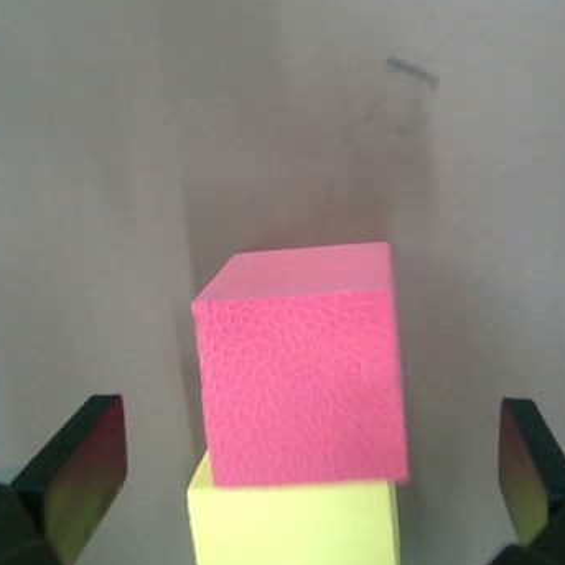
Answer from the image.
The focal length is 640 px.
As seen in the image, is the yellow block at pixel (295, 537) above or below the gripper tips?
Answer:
below
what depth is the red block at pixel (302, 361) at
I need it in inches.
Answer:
7.1 inches
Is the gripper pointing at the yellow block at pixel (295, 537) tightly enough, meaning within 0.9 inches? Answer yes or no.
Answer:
no
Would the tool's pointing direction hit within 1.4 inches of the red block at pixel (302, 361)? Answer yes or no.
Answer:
yes
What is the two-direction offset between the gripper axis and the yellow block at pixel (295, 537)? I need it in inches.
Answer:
left 0.3 inches / down 1.7 inches
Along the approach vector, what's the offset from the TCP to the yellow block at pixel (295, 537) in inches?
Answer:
0.9 inches
